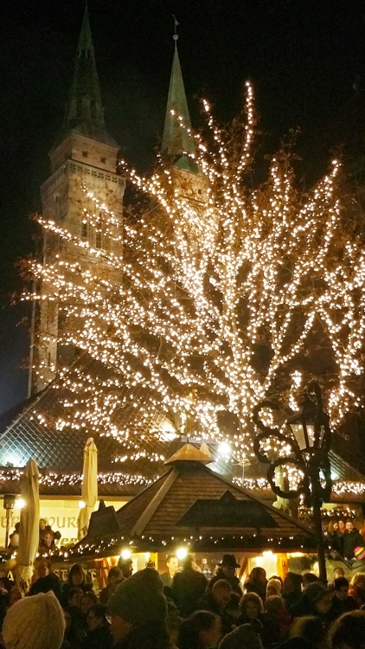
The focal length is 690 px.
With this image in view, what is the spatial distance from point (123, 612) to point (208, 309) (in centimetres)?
1406

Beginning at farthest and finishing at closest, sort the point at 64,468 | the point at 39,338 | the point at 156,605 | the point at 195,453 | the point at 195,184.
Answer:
the point at 195,184 → the point at 39,338 → the point at 64,468 → the point at 195,453 → the point at 156,605

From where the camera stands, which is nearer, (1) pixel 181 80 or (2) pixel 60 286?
(2) pixel 60 286

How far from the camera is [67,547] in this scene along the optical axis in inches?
519

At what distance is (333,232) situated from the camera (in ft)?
58.9

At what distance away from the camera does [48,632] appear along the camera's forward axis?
11.0 feet

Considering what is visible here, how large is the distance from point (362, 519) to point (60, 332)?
543 inches

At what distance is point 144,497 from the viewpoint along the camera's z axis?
1126 centimetres

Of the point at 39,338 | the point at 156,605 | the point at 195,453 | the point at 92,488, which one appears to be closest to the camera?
the point at 156,605

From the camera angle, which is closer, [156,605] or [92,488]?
[156,605]

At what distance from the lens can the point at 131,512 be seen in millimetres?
11016

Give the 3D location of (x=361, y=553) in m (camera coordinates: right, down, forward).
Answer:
(2.77, 3.55, 10.65)

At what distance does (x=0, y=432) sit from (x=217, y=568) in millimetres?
13901

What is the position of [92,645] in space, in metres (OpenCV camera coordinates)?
(-0.70, 2.51, 5.39)

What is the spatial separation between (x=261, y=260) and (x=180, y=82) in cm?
2301

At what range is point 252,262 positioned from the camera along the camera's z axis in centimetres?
1731

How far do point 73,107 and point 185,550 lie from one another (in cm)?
3014

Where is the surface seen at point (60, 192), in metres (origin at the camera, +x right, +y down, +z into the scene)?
(-5.95, -6.45, 33.59)

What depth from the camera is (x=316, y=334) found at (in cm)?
2845

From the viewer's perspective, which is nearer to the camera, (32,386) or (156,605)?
(156,605)

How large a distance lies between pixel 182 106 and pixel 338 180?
20500 millimetres

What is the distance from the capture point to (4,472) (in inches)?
727

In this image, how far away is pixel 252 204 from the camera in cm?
1742
